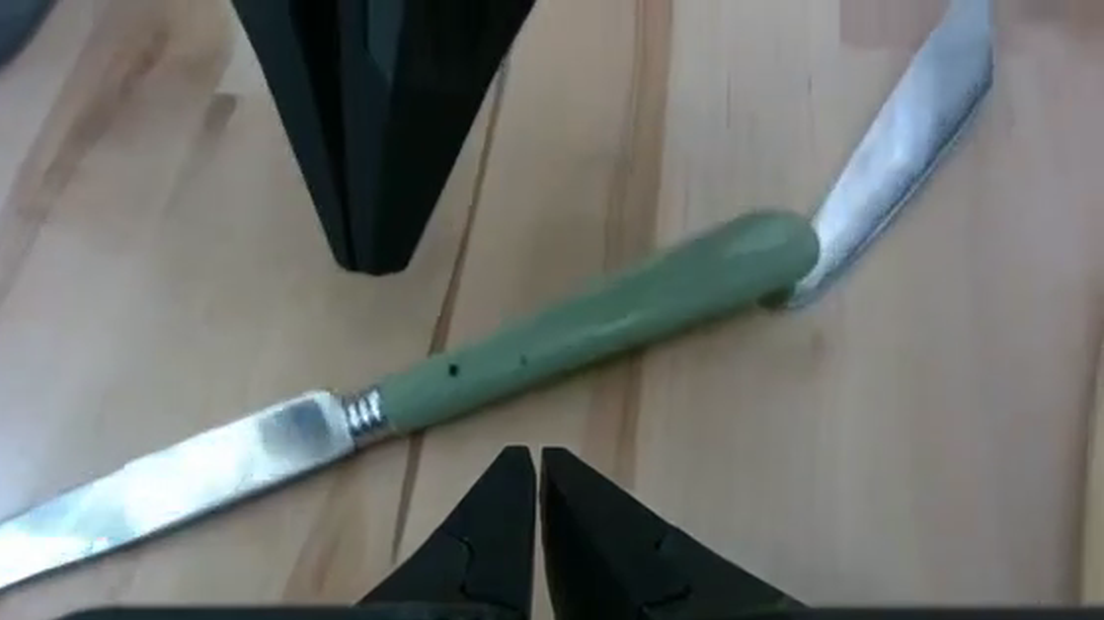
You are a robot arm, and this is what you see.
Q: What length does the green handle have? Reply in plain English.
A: close to 3.8 inches
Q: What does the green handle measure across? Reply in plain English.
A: The green handle: about 0.6 inches.
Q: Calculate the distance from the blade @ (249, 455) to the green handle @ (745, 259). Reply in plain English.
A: About 4.4 inches.
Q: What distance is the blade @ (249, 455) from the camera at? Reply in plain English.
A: It's 5.4 inches away.
